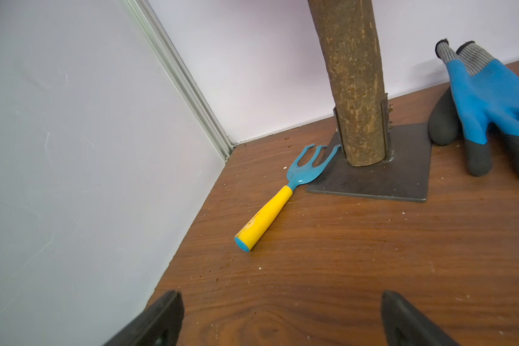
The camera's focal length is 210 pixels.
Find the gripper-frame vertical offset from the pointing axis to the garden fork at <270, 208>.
down: 76 millimeters
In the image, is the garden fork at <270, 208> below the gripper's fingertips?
nope
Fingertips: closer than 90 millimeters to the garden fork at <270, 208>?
nope
